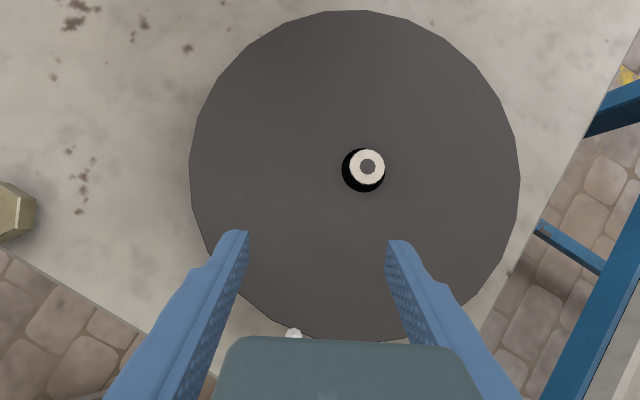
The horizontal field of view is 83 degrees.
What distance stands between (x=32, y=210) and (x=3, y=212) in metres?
0.016

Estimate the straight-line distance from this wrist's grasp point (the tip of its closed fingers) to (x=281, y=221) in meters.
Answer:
0.053

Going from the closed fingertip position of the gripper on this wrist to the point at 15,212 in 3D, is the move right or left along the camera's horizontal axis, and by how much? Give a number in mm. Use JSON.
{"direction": "left", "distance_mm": 198}

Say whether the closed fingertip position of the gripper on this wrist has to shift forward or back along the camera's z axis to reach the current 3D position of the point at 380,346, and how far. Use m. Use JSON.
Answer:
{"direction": "back", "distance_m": 0.119}

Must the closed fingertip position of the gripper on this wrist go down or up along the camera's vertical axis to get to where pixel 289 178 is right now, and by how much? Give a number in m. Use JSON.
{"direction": "up", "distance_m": 0.037}

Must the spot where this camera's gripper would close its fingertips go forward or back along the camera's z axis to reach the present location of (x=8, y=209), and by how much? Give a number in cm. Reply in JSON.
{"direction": "forward", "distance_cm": 6.8}

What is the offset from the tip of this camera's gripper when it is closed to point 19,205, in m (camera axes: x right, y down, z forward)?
(-0.197, -0.020, 0.070)

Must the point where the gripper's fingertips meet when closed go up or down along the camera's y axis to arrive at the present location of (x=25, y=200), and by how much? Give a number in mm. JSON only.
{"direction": "up", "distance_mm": 24}

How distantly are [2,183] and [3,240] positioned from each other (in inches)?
1.52

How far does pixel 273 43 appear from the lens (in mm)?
222

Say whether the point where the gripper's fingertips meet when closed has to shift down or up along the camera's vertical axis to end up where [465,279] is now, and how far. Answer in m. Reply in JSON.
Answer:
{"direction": "down", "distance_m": 0.026}

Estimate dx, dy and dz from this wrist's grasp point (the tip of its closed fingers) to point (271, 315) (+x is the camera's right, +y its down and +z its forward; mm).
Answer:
(-27, 43, 42)

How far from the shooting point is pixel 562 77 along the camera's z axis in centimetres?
31.0

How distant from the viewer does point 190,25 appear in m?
0.277

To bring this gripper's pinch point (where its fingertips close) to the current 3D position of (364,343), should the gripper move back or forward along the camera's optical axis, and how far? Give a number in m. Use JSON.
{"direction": "back", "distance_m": 0.119}

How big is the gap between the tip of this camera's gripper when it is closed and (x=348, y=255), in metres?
0.054

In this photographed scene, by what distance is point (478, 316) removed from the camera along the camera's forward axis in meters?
0.284

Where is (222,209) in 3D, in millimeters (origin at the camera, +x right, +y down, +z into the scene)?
(-57, 6, 210)

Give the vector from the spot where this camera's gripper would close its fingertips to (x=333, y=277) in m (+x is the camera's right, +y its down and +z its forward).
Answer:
(0.009, 0.022, 0.048)
